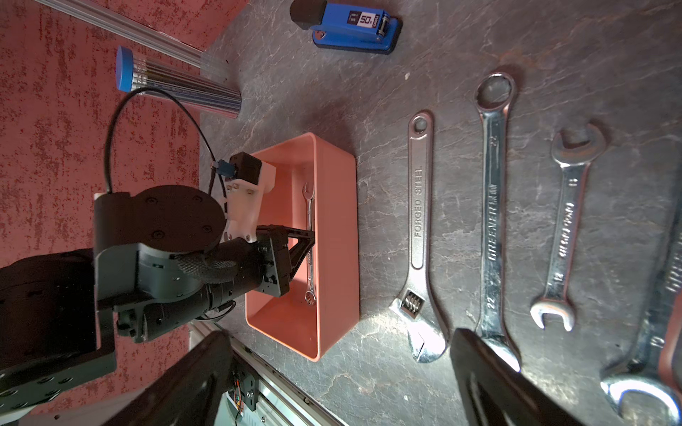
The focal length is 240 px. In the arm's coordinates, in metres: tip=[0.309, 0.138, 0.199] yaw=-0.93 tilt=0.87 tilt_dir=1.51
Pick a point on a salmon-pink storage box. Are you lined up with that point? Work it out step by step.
Salmon-pink storage box: pixel (306, 327)
Spot straight below the gripper: (468, 274)
Error right in the image: about -0.192 m
Error up in the image: about -0.087 m
Image right, in the arm's axes = (cos(yaw), sin(yaw)) = (cos(-0.93), sin(-0.93)) = (0.598, -0.802)
Image up, in the arm's axes = (-sin(yaw), cos(yaw)) = (0.802, 0.598)
Move = error right * image right + error up * image up = -0.192 * (0.598, -0.802) + (-0.087) * (0.802, 0.598) = (-0.185, 0.102) m
Goal = tip + move = (0.309, 0.138) + (-0.185, 0.102) = (0.124, 0.240) m
Distance to move = sqrt((-0.185)^2 + 0.102^2) = 0.211 m
Lined up (within 0.02 m)? 0.211 >= 0.02, so no
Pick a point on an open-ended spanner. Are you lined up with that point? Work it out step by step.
Open-ended spanner: pixel (574, 157)
Spot straight below the gripper: (468, 274)
Error right in the image: about 0.077 m
Error up in the image: about 0.095 m
Image right, in the arm's axes = (cos(yaw), sin(yaw)) = (cos(-0.93), sin(-0.93)) = (0.598, -0.802)
Image up, in the arm's axes = (-sin(yaw), cos(yaw)) = (0.802, 0.598)
Move = error right * image right + error up * image up = 0.077 * (0.598, -0.802) + 0.095 * (0.802, 0.598) = (0.122, -0.005) m
Goal = tip + move = (0.309, 0.138) + (0.122, -0.005) = (0.431, 0.133) m
Distance to move = sqrt(0.122^2 + (-0.005)^2) = 0.122 m
Lined up (within 0.02 m)? 0.122 >= 0.02, so no
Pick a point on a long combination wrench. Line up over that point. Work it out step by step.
Long combination wrench: pixel (491, 330)
Spot straight below the gripper: (468, 274)
Error right in the image: about 0.018 m
Error up in the image: about -0.045 m
Image right, in the arm's axes = (cos(yaw), sin(yaw)) = (cos(-0.93), sin(-0.93)) = (0.598, -0.802)
Image up, in the arm's axes = (-sin(yaw), cos(yaw)) = (0.802, 0.598)
Move = error right * image right + error up * image up = 0.018 * (0.598, -0.802) + (-0.045) * (0.802, 0.598) = (-0.025, -0.041) m
Goal = tip + move = (0.309, 0.138) + (-0.025, -0.041) = (0.284, 0.097) m
Distance to move = sqrt((-0.025)^2 + (-0.041)^2) = 0.048 m
Lined up to begin with (within 0.02 m)? 0.048 >= 0.02, so no
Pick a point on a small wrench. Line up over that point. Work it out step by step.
Small wrench: pixel (306, 194)
Spot straight below the gripper: (468, 274)
Error right in the image: about -0.235 m
Error up in the image: about 0.091 m
Image right, in the arm's axes = (cos(yaw), sin(yaw)) = (cos(-0.93), sin(-0.93)) = (0.598, -0.802)
Image up, in the arm's axes = (-sin(yaw), cos(yaw)) = (0.802, 0.598)
Move = error right * image right + error up * image up = -0.235 * (0.598, -0.802) + 0.091 * (0.802, 0.598) = (-0.068, 0.243) m
Goal = tip + move = (0.309, 0.138) + (-0.068, 0.243) = (0.241, 0.381) m
Distance to move = sqrt((-0.068)^2 + 0.243^2) = 0.252 m
Lined up to begin with (within 0.02 m)? 0.252 >= 0.02, so no
